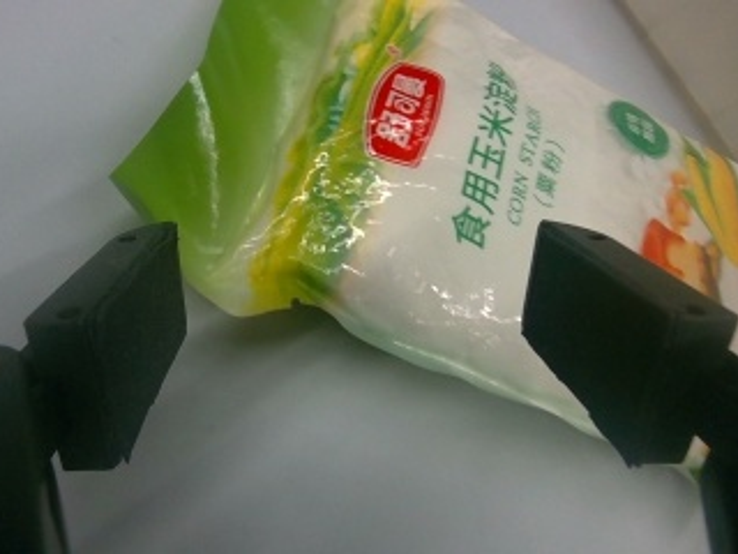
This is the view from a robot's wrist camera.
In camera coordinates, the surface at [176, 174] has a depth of 11 cm.
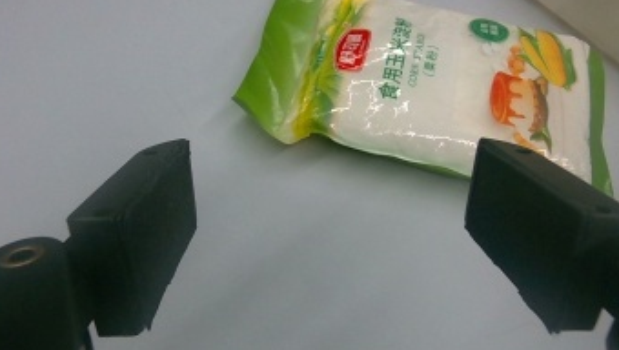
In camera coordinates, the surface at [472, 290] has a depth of 21 cm.
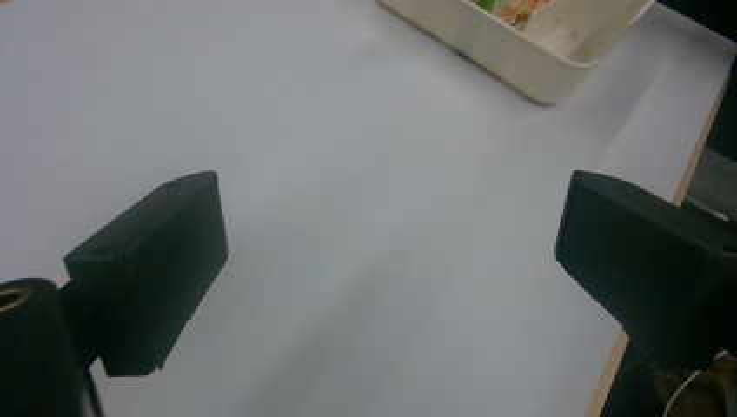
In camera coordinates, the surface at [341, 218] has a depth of 24 cm.
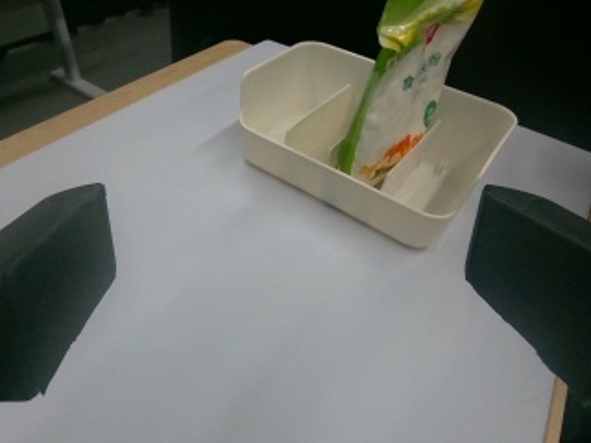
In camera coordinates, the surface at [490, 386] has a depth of 29 cm.
